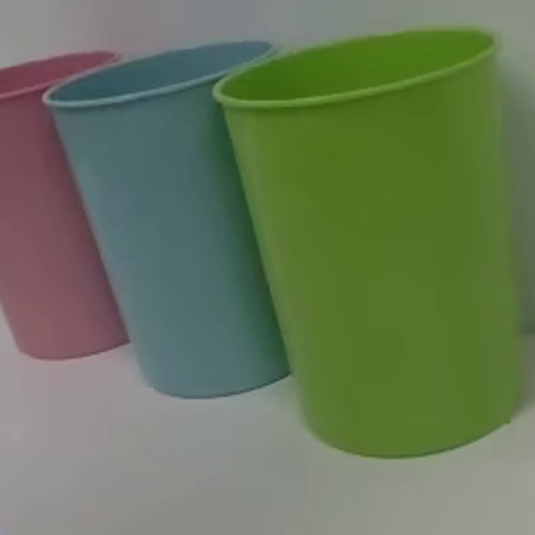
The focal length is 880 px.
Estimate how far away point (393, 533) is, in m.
0.46
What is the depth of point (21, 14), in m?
0.82
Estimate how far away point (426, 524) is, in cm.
46.5
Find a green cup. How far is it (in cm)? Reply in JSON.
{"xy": [377, 208], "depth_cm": 45.4}
